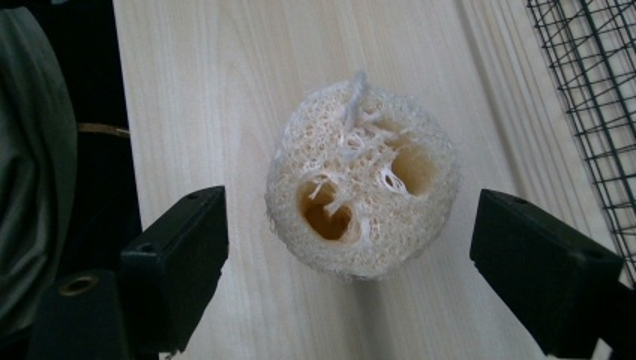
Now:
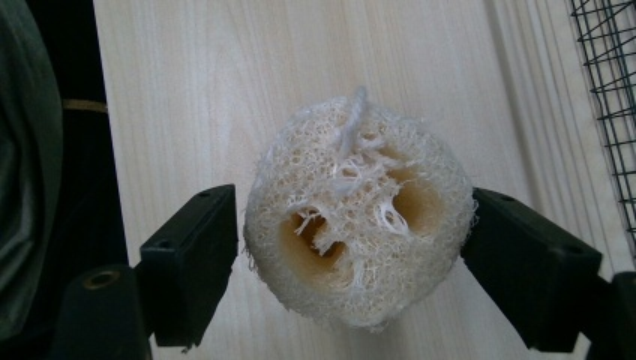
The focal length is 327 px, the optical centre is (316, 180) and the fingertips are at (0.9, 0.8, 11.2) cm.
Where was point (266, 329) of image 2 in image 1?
[278, 318]
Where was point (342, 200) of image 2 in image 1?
[349, 166]
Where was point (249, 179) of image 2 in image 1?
[259, 179]
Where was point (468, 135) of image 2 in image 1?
[455, 132]
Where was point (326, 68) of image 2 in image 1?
[326, 79]
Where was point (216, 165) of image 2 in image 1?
[228, 168]
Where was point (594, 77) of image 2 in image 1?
[559, 77]
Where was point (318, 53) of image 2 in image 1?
[318, 66]
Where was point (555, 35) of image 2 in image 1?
[523, 44]
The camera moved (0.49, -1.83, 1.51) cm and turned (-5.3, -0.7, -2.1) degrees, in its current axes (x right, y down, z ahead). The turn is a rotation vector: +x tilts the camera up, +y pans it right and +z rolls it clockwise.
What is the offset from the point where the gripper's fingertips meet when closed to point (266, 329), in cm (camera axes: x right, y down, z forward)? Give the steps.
Match in image 1: (278, 318)
Lens distortion: small
With the camera's turn undone = (278, 318) rotated by (5.3, 0.7, 2.1) degrees = (279, 282)
Parallax in y = 282 - 329 = -47 px
Pixels from centre = 282 - 180 = 102 px
Depth = (focal length * move down - pixels from centre * move ahead) / parallax = (327 * (-1.83) - 102 * 1.51) / (-47) = (-598.41 - 154.02) / (-47) = -752.43 / (-47) = 16.0 cm
Right of the camera = (x - centre x) * depth / focal length = (266 - 316) * 16.0 / 327 = -2.4 cm
Down from the camera = (y - centre y) * depth / focal length = (329 - 180) * 16.0 / 327 = 7.3 cm
Offset = (right, down, depth) - fingertips = (-2.4, 7.3, 16.0) - (0.9, 0.8, 11.2) = (-3.3, 6.5, 4.8) cm
Is that point where the fingertips would close? no
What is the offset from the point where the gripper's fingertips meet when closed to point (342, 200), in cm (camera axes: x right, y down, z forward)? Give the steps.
Match in image 1: (349, 166)
Lens distortion: small
With the camera's turn undone = (349, 166) rotated by (5.3, 0.7, 2.1) degrees = (354, 137)
Parallax in y = 137 - 200 = -63 px
Pixels from centre = 137 - 180 = -43 px
Depth = (focal length * move down - pixels from centre * move ahead) / parallax = (327 * (-1.83) - (-43) * 1.51) / (-63) = (-598.41 - (-64.93)) / (-63) = -533.48 / (-63) = 8.5 cm
Right of the camera = (x - centre x) * depth / focal length = (342 - 316) * 8.5 / 327 = 0.7 cm
Down from the camera = (y - centre y) * depth / focal length = (200 - 180) * 8.5 / 327 = 0.5 cm
Offset = (right, down, depth) - fingertips = (0.7, 0.5, 8.5) - (0.9, 0.8, 11.2) = (-0.2, -0.3, -2.7) cm
Is that point where the fingertips would close? maybe
